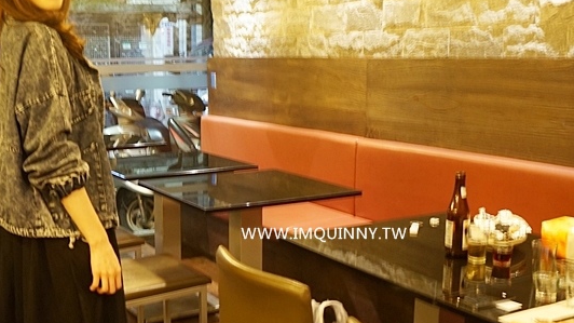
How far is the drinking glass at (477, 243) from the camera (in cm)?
206.9
